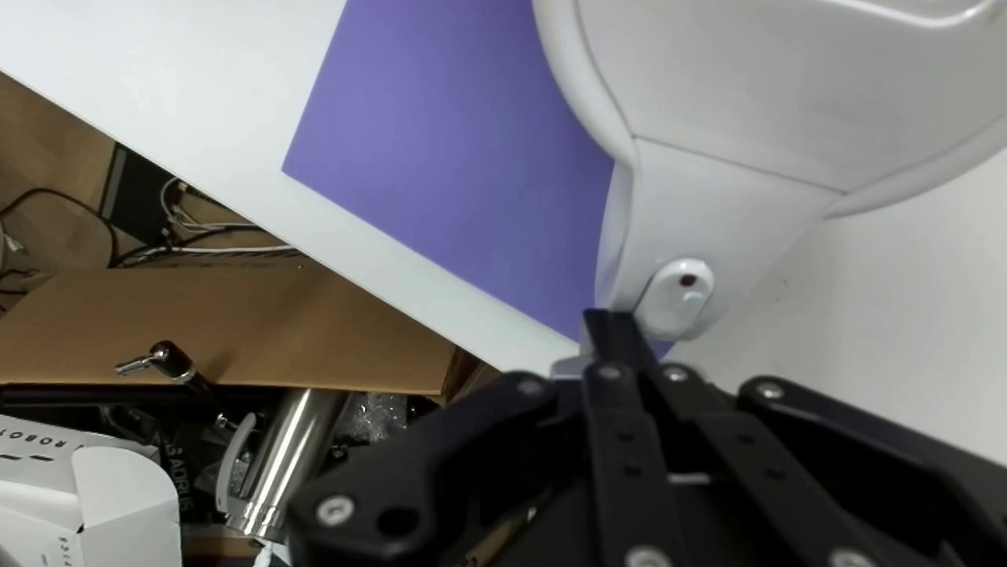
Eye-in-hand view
teleop here, will the oval white switch fit between the pads at 0.008 m open? Format: JSON
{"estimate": false}
